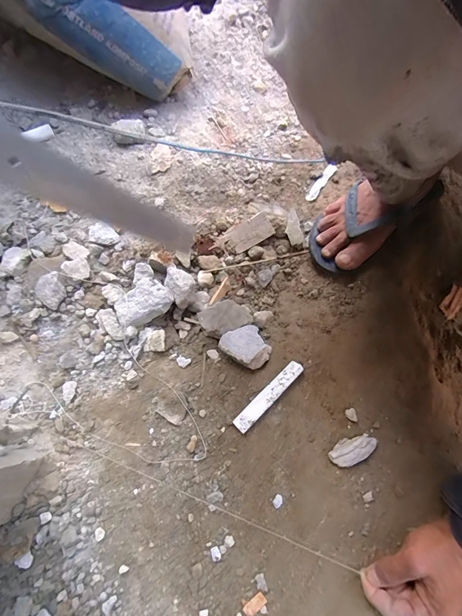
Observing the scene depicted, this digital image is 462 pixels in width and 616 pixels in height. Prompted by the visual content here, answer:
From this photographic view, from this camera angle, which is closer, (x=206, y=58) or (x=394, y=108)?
(x=394, y=108)

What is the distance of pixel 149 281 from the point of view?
18.94 inches

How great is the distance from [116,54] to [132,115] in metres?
0.098

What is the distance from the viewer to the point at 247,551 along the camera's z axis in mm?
402

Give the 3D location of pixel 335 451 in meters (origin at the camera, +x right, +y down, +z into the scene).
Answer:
(0.129, 0.177, 0.414)

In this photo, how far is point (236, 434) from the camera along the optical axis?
0.437m

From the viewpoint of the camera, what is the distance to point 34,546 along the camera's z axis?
0.400 m

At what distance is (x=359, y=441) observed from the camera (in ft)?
1.352

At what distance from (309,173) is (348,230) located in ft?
0.509

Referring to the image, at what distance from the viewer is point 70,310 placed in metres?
0.507

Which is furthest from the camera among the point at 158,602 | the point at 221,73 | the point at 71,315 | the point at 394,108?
the point at 221,73

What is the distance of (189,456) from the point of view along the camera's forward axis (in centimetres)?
42.8

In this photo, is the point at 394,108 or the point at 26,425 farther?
the point at 26,425

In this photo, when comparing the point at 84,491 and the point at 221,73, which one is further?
the point at 221,73

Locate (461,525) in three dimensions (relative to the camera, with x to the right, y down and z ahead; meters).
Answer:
(0.254, 0.240, 0.367)

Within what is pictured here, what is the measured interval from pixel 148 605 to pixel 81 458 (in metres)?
0.188

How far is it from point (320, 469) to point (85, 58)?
0.711m

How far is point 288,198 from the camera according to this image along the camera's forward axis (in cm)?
57.3

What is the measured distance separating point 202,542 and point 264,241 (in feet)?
1.377

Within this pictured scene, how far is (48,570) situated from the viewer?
1.296ft

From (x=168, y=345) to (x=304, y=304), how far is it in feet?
0.673

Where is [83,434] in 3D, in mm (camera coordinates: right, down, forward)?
(-197, 170, 454)

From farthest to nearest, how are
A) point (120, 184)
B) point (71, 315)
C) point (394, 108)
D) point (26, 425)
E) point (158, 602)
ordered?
point (120, 184), point (71, 315), point (26, 425), point (158, 602), point (394, 108)
